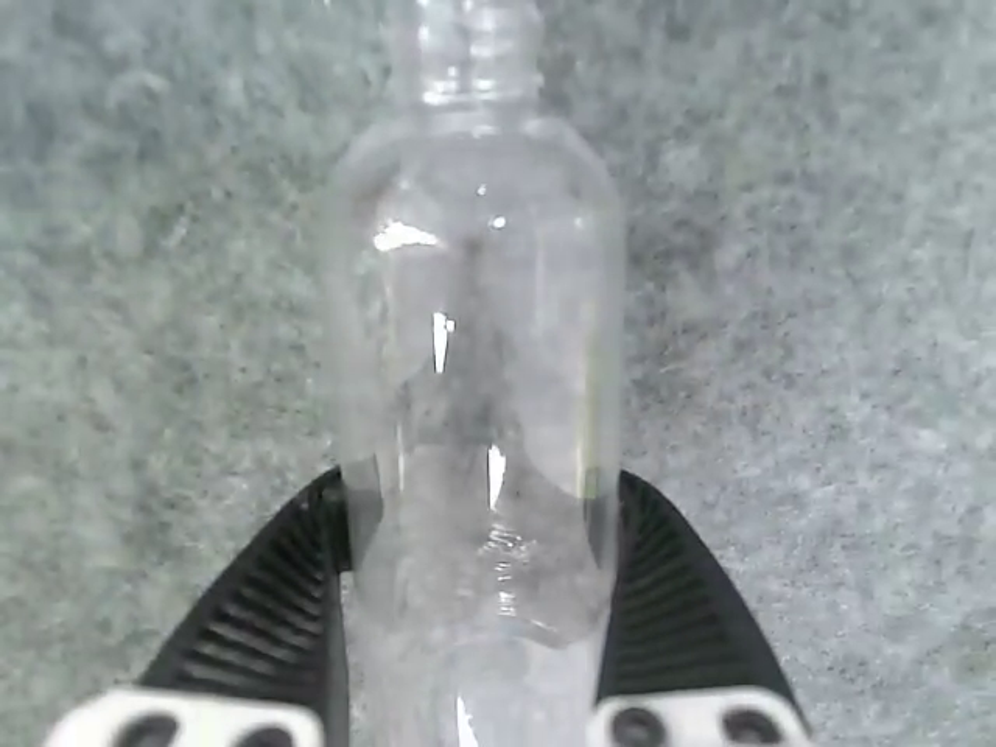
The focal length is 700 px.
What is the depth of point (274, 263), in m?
0.122
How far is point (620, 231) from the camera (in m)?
0.125
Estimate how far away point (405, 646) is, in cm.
13.0
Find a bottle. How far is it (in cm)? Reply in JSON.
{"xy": [472, 241], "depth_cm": 11.6}
